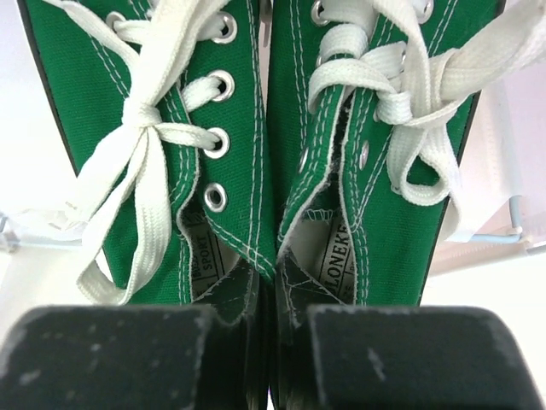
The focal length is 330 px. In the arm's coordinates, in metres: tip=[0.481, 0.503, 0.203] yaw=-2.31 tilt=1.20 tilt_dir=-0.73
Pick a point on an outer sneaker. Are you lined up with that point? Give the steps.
Outer sneaker: pixel (173, 190)
Where the gripper would land if lowered straight down: (268, 243)
Offset right in the image ≈ -0.027 m
Offset up in the image ≈ 0.006 m
Image right, in the arm's axes = (cos(yaw), sin(yaw)) = (cos(-2.31), sin(-2.31)) = (-0.674, -0.739)
Image up, in the arm's axes = (-sin(yaw), cos(yaw)) = (0.739, -0.674)
Move = offset right × image right + offset up × image up = -0.027 × (-0.674, -0.739) + 0.006 × (0.739, -0.674) = (0.023, 0.016) m
New position = tip + move = (0.481, 0.503) + (0.023, 0.016) = (0.504, 0.519) m
Length of the move = √(0.023² + 0.016²) = 0.028 m
Lined up (within 0.02 m)? 0.028 ≥ 0.02, so no
